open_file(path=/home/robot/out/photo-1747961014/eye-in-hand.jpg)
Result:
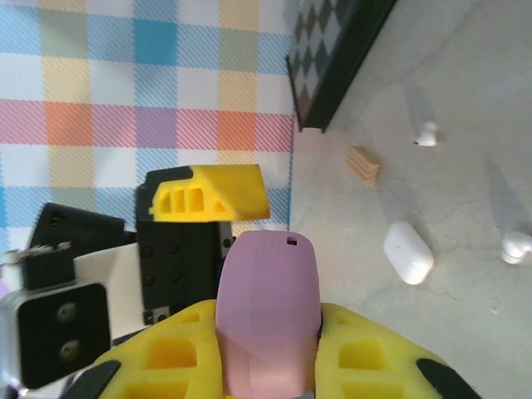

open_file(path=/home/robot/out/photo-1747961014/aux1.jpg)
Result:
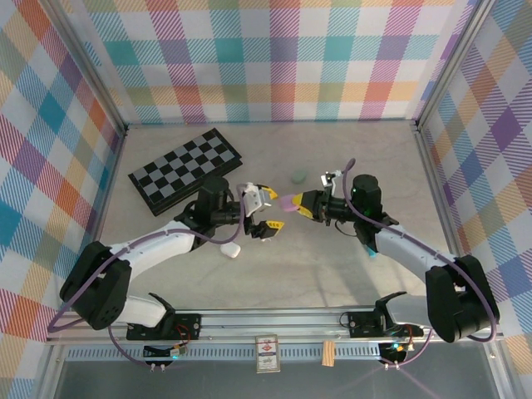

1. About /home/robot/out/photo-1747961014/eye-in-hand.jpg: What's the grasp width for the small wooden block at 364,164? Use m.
Best guess: 0.030 m.
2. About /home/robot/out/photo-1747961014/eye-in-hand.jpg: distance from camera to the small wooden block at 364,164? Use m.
Depth: 0.395 m.
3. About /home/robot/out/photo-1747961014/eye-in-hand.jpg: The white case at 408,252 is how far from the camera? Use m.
Around 0.304 m.
